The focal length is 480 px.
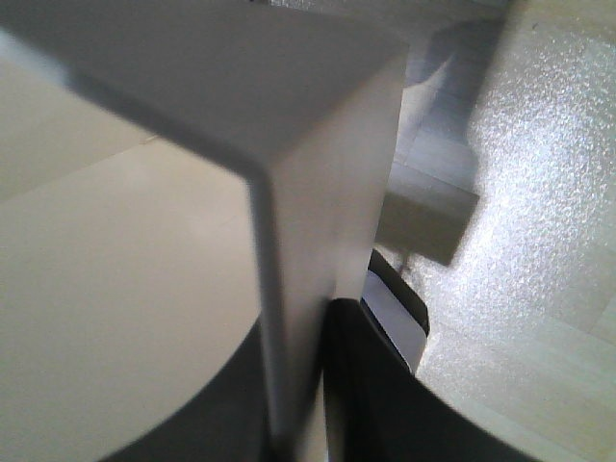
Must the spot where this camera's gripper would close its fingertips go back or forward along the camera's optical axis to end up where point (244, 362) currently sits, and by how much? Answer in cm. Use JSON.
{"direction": "back", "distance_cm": 3.4}

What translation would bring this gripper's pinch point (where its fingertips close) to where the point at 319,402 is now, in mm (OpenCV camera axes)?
(3, 17, 0)

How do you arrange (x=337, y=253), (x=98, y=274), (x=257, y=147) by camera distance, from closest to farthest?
(x=257, y=147) → (x=337, y=253) → (x=98, y=274)

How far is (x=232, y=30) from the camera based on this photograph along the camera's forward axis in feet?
0.376

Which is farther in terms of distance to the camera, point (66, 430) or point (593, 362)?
point (593, 362)

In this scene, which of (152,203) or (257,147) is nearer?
(257,147)

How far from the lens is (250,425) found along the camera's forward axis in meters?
0.066

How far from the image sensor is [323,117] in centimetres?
8.0

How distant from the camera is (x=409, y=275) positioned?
31.89 inches

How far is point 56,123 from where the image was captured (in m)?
0.352

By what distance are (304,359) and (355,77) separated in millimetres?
61

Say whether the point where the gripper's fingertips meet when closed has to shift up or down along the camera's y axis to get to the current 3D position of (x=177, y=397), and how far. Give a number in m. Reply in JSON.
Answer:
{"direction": "down", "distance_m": 0.067}

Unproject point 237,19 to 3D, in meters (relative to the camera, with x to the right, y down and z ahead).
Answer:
(-0.018, -0.051, 0.124)

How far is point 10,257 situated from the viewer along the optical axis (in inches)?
12.70

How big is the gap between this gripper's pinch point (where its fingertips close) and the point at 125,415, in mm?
159

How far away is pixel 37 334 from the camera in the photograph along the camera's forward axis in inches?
10.09

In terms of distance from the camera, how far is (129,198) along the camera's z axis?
0.372 m

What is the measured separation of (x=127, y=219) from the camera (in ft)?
1.205

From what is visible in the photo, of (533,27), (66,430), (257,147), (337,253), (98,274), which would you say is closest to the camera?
(257,147)

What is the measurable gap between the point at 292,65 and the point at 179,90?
0.106ft

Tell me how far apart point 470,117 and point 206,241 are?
529mm

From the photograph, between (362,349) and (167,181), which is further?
(167,181)

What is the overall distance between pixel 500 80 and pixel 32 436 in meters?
0.709

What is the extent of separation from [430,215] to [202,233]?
1.681 ft

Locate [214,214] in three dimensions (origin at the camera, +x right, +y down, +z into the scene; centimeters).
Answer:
(-7.3, -0.2, 37.1)

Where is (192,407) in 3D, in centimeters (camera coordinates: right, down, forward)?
(-1.8, 3.0, 7.5)

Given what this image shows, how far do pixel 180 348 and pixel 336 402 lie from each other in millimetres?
195
